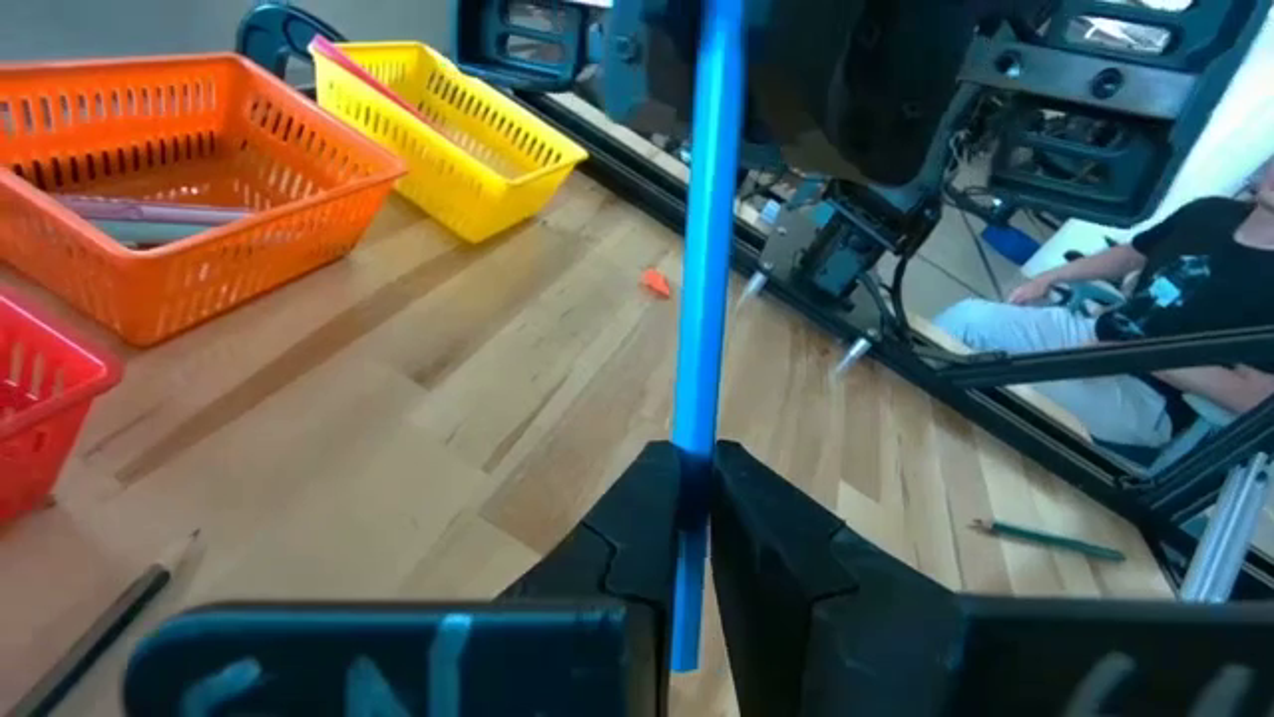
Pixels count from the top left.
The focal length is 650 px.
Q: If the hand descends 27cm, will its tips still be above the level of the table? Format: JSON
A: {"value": false}
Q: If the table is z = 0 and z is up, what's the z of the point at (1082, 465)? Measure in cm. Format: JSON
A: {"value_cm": 1.8}
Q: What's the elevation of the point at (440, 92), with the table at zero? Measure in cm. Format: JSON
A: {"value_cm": 3.3}
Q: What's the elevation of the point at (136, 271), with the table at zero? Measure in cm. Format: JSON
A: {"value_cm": 5.0}
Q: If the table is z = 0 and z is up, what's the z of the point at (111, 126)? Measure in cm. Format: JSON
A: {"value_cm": 3.1}
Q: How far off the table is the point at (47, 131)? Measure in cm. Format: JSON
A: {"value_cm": 3.2}
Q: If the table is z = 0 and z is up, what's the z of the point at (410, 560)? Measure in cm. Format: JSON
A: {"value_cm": 0.0}
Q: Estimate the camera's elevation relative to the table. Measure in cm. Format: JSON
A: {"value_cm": 21.8}
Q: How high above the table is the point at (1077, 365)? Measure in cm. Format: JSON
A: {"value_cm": 8.8}
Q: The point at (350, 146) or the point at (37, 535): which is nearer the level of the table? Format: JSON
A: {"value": "point at (37, 535)"}
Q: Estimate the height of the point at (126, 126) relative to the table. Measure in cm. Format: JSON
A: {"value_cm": 3.0}
